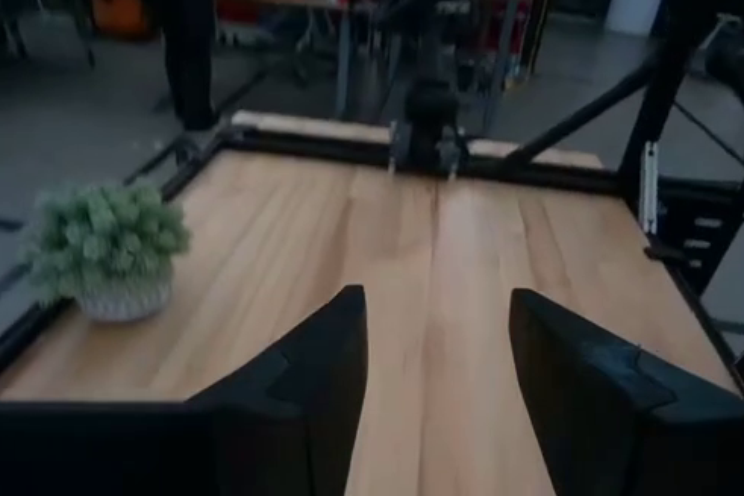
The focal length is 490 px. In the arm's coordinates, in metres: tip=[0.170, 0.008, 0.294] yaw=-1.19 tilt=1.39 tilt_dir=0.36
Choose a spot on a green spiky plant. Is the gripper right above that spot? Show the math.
Green spiky plant: pixel (106, 234)
Where the gripper would land: below the picture
Error right in the picture ≈ -0.273 m
Error up in the picture ≈ 0.299 m
Picture right, in the arm's axes = (cos(yaw), sin(yaw)) = (cos(-1.19), sin(-1.19)) = (0.372, -0.928)
Picture up, in the arm's axes = (-sin(yaw), cos(yaw)) = (0.928, 0.372)
Move = error right × picture right + error up × picture up = -0.273 × (0.372, -0.928) + 0.299 × (0.928, 0.372) = (0.176, 0.365) m
Goal = tip + move = (0.170, 0.008) + (0.176, 0.365) = (0.346, 0.373) m
Length of the move = √(0.176² + 0.365²) = 0.405 m
Lined up (within 0.02 m)? 0.405 ≥ 0.02, so no
